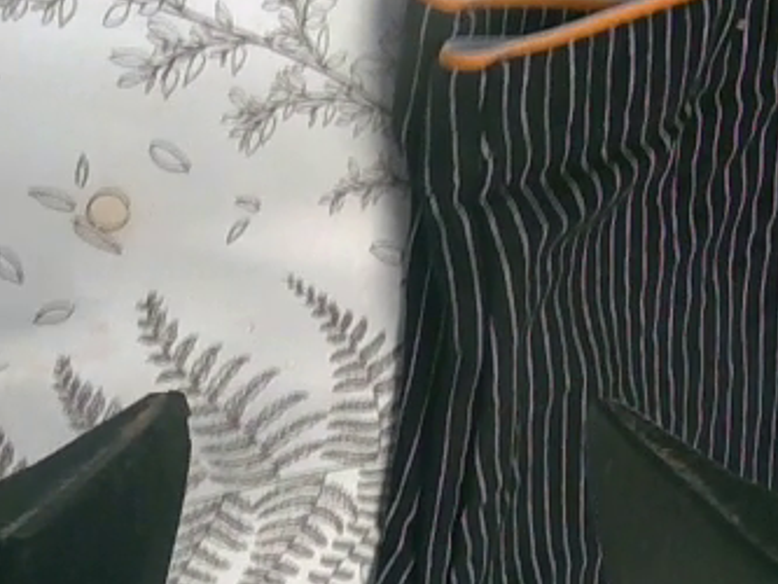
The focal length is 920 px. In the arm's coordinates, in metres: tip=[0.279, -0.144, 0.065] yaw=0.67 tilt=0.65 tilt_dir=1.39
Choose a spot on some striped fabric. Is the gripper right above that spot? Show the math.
Striped fabric: at (678, 129)
Going straight down, the gripper lands at: (272, 305)
Error right in the image ≈ 0.091 m
Error up in the image ≈ 0.028 m
Image right, in the arm's axes = (cos(yaw), sin(yaw)) = (cos(0.67), sin(0.67)) = (0.784, 0.621)
Image up, in the arm's axes = (-sin(yaw), cos(yaw)) = (-0.621, 0.784)
Move = error right × image right + error up × image up = 0.091 × (0.784, 0.621) + 0.028 × (-0.621, 0.784) = (0.054, 0.078) m
Goal = tip + move = (0.279, -0.144) + (0.054, 0.078) = (0.333, -0.066) m
Length of the move = √(0.054² + 0.078²) = 0.095 m
Lined up (within 0.02 m)? 0.095 ≥ 0.02, so no
